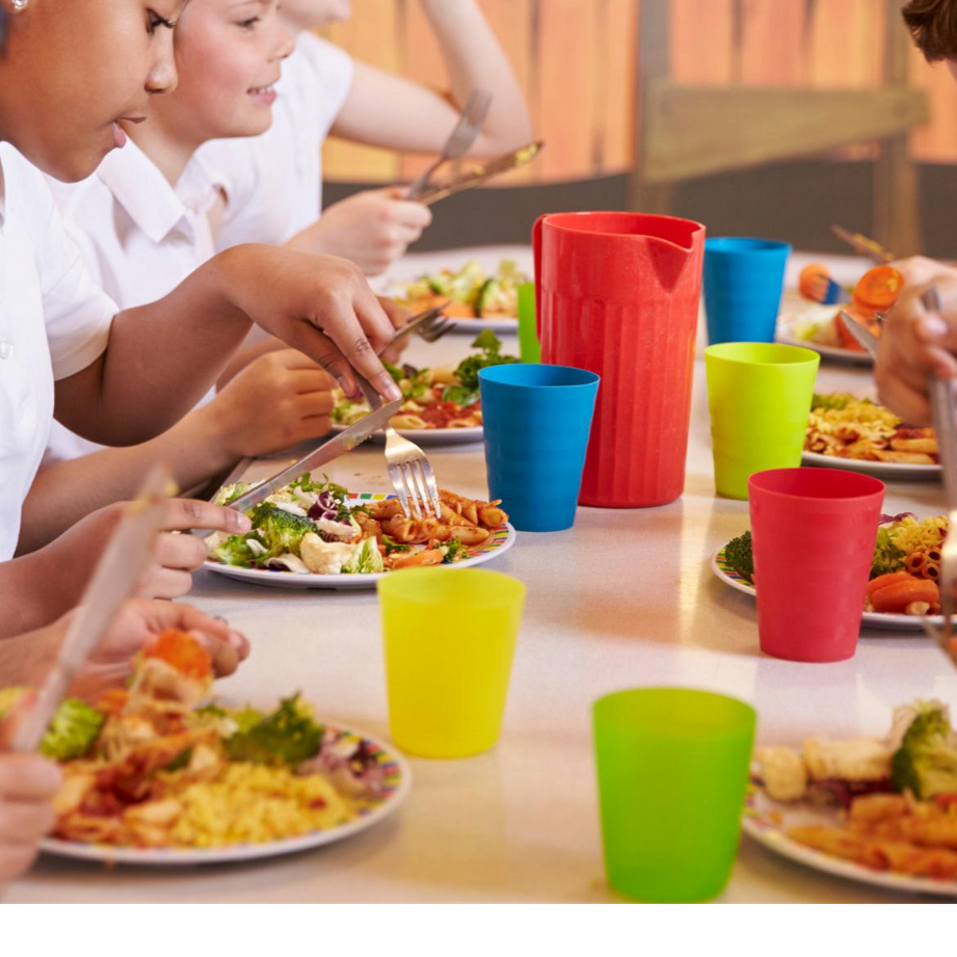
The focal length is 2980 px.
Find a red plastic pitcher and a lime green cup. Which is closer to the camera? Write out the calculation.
Red plastic pitcher: pixel (623, 342), depth ≈ 200.6 cm
Lime green cup: pixel (671, 791), depth ≈ 138.0 cm
Depths: 138.0 < 200.6
Closer to the camera: lime green cup
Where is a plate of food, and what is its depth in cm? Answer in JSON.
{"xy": [200, 768], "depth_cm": 146.6}
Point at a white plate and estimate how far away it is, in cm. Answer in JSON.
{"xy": [792, 816], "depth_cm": 146.7}
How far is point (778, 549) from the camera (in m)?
1.683
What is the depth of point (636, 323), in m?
2.004
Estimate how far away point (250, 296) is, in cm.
215.0
